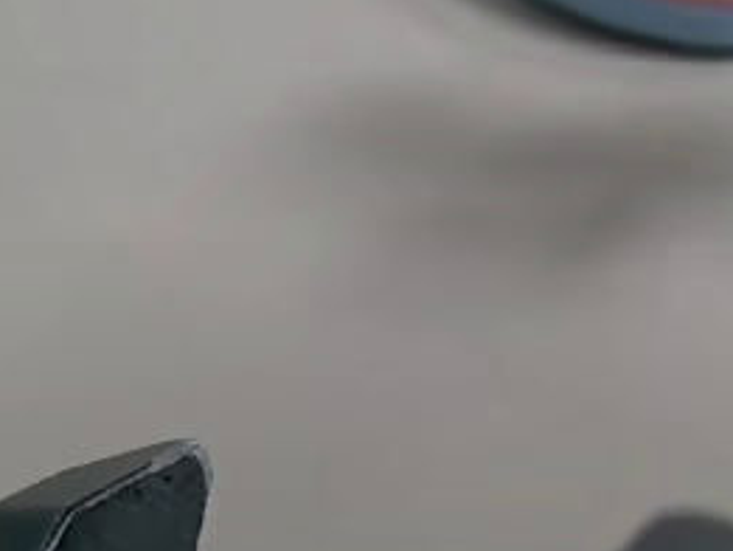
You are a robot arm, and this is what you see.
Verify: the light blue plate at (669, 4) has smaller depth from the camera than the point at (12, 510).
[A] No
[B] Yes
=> [A] No
